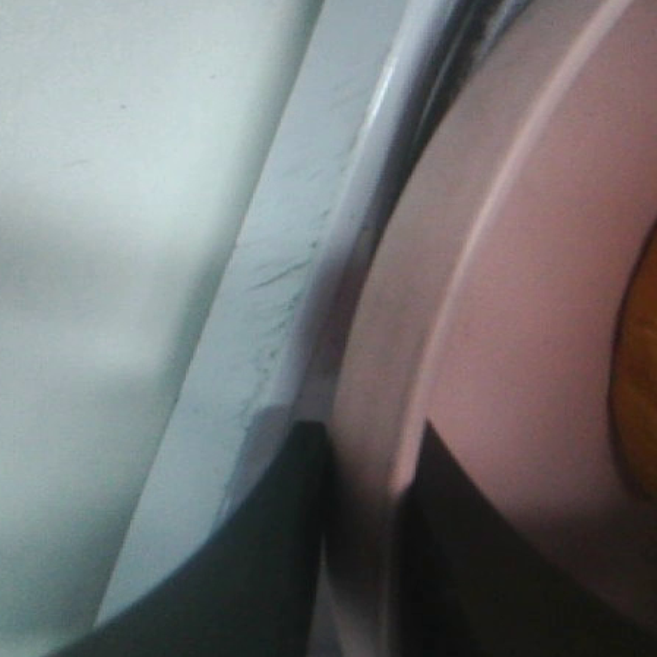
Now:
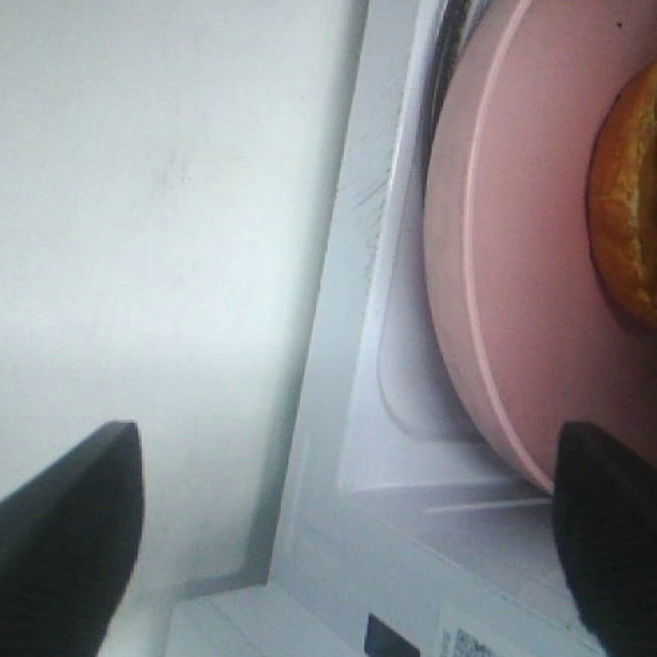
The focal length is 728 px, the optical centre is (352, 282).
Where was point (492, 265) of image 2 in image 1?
[460, 413]
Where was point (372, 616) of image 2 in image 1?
out of view
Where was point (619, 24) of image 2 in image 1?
out of view
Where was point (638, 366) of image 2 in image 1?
[637, 549]
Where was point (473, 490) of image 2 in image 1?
out of view
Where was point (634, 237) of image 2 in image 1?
out of view
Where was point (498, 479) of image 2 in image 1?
out of view
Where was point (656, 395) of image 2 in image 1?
[652, 592]
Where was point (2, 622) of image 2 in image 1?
on the gripper
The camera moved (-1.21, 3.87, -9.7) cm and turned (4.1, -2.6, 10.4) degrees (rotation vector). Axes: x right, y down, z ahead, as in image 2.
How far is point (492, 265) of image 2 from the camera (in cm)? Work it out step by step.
Same point in image 1: (460, 413)
Lens distortion: small
With the camera's turn undone = (460, 413) rotated by (-4.1, 2.6, -10.4) degrees = (523, 443)
Parallax in y = 443 - 265 = 178 px
Pixels from centre = 443 - 282 = 161 px
Depth = (focal length * move down - pixels from centre * move ahead) / parallax = (728 * 3.87 - 161 * (-9.7)) / 178 = (2817.36 - (-1561.7)) / 178 = 4379.06 / 178 = 24.6 cm
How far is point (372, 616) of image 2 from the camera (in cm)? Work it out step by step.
Same point in image 1: out of view, so can't triangulate
Depth by eye ~ 21.1 cm
